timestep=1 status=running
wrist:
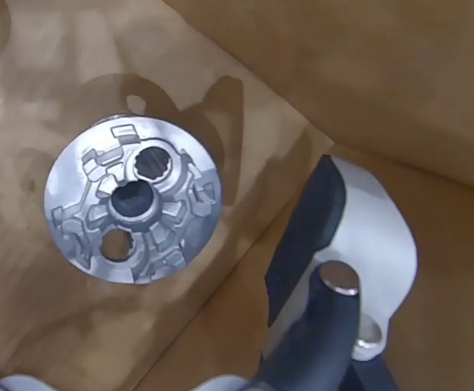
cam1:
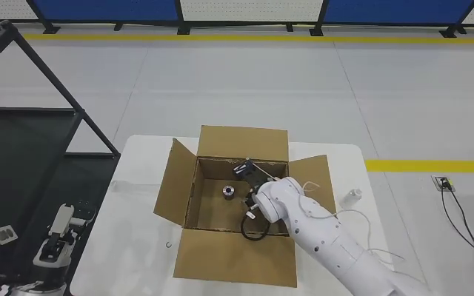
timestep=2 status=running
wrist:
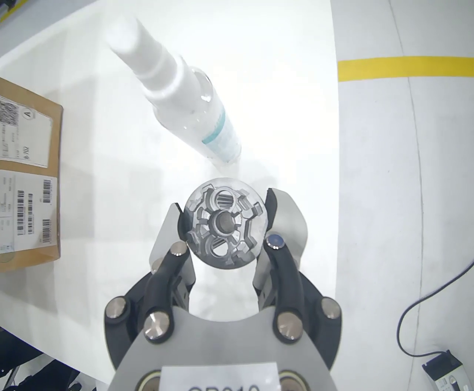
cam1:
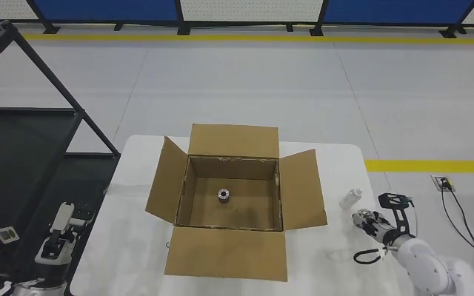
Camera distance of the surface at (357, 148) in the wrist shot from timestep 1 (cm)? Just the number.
19
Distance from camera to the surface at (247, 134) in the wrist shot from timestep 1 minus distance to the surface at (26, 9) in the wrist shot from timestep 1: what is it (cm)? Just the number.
6
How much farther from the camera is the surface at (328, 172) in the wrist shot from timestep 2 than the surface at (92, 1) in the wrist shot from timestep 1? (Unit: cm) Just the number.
3
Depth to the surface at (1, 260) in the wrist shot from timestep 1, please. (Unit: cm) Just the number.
17
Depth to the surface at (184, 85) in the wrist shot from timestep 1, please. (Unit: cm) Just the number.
17
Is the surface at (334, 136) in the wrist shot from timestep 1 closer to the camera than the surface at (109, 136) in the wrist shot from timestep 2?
Yep
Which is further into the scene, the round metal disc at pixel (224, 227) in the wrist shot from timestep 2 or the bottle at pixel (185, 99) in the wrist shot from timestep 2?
round metal disc
